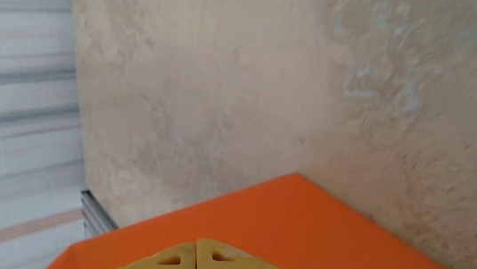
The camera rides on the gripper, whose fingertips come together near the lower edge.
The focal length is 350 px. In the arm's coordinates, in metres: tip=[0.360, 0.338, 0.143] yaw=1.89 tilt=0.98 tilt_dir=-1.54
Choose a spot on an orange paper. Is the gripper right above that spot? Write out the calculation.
Orange paper: at (350, 249)
Spot straight below the gripper: (423, 165)
Gap right in the image: about -0.013 m
Gap up in the image: about -0.039 m
Image right, in the arm's axes = (cos(yaw), sin(yaw)) = (cos(1.89), sin(1.89)) = (-0.314, 0.949)
Image up, in the arm's axes = (-sin(yaw), cos(yaw)) = (-0.949, -0.314)
Move = gap right * image right + gap up * image up = -0.013 * (-0.314, 0.949) + (-0.039) * (-0.949, -0.314) = (0.041, 0.000) m
Target = tip + move = (0.360, 0.338) + (0.041, 0.000) = (0.401, 0.338) m
Distance to move = sqrt(0.041^2 + 0.000^2) = 0.041 m
Lined up (within 0.02 m)? 0.041 >= 0.02, so no
